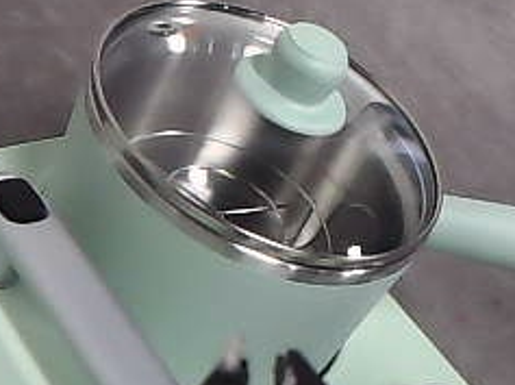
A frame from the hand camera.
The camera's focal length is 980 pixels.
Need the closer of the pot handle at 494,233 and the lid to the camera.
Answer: The lid.
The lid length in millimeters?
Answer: 151 millimetres.
